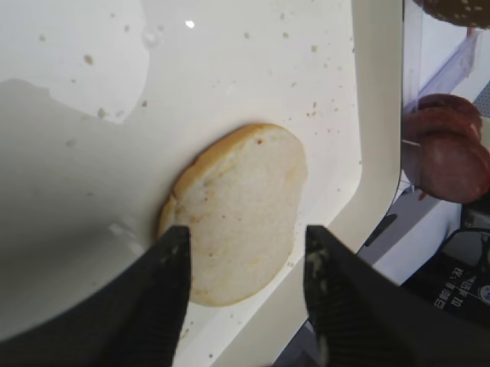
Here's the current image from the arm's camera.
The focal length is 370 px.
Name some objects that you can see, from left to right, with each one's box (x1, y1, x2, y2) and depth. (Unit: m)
- white tray: [0, 0, 401, 367]; 0.118 m
- bread slice: [159, 124, 307, 306]; 0.162 m
- clear plastic container: [402, 0, 482, 187]; 0.224 m
- red sausage slice: [403, 107, 480, 143]; 0.252 m
- red sausage slice: [418, 133, 490, 203]; 0.243 m

